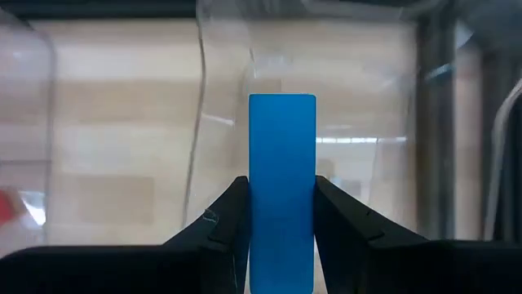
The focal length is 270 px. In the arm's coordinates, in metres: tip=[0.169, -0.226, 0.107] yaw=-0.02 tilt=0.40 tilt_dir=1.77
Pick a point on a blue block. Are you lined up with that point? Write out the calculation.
Blue block: pixel (281, 113)
Spot straight below the gripper: (285, 189)
Error right in the picture ≈ -0.001 m
Error up in the picture ≈ 0.029 m
Picture right, in the arm's axes = (cos(yaw), sin(yaw)) = (cos(-0.02), sin(-0.02)) = (1.000, -0.020)
Picture up, in the arm's axes = (-sin(yaw), cos(yaw)) = (0.020, 1.000)
Move = error right × picture right + error up × picture up = -0.001 × (1.000, -0.020) + 0.029 × (0.020, 1.000) = (0.000, 0.029) m
Target = tip + move = (0.169, -0.226) + (0.000, 0.029) = (0.169, -0.197) m
Distance to move = √(0.000² + 0.029²) = 0.029 m
Lined up (within 0.02 m)? 0.029 ≥ 0.02, so no
